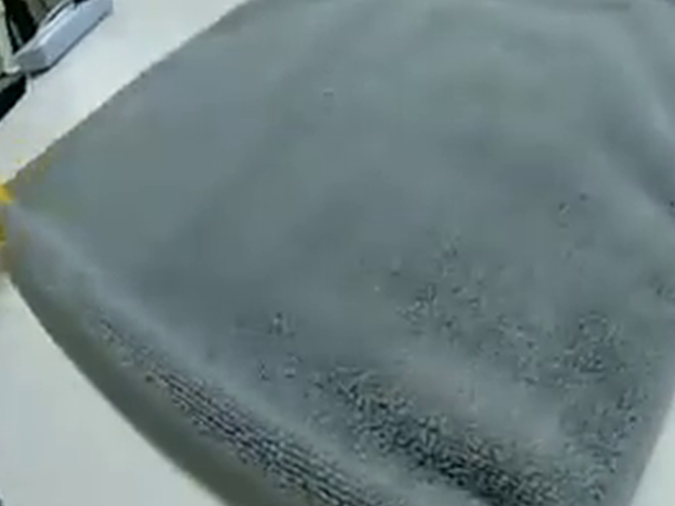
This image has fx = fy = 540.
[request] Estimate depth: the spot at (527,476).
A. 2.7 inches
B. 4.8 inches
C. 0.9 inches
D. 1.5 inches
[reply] B
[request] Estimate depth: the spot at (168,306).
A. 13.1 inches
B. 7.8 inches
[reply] B
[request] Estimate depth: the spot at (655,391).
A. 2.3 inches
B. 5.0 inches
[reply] B
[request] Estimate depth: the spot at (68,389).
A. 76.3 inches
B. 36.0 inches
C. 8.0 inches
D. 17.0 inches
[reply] C
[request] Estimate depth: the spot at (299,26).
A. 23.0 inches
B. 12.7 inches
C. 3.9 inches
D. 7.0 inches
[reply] B
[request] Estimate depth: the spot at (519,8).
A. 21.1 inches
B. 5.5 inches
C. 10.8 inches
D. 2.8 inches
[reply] C
